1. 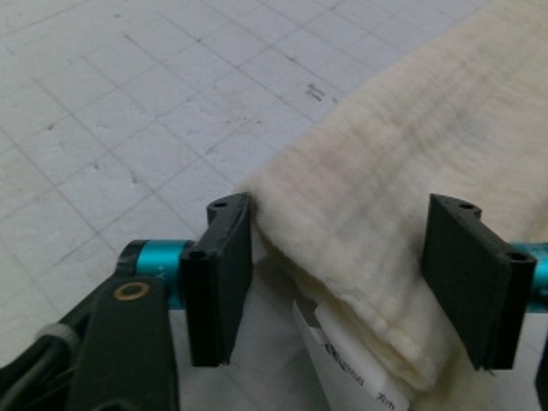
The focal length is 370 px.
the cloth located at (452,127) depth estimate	11 cm
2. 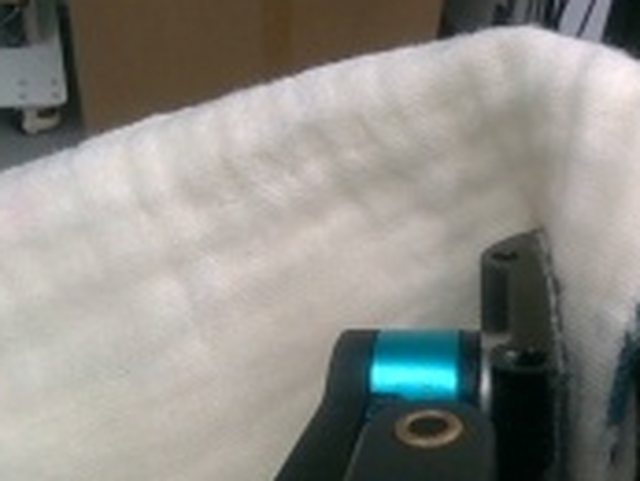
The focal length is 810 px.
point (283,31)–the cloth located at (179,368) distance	169 cm
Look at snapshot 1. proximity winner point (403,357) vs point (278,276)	Point (403,357)
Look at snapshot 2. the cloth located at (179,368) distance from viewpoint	16 cm
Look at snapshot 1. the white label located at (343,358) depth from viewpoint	8 cm
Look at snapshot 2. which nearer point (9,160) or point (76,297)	Point (76,297)
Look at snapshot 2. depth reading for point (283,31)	178 cm
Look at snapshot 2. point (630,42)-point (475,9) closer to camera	Point (630,42)
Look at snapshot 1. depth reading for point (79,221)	12 cm
